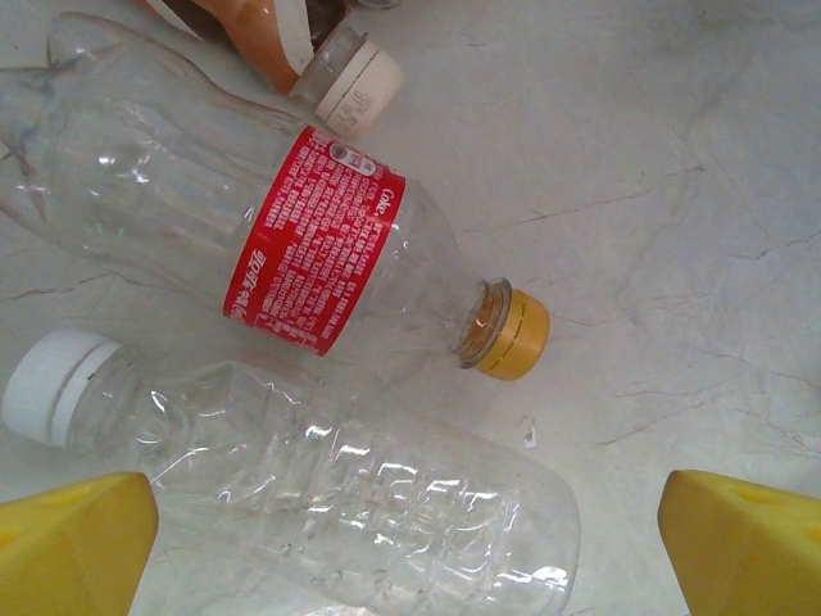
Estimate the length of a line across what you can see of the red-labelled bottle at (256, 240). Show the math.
True span ≈ 5.5 cm
Opposite edges: (223, 312), (310, 127)
Span in pixels = √((310 - 223)² + (312 - 127)²) = 204 px
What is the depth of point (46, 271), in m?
0.16
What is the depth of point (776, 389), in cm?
24.0
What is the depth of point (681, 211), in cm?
23.8
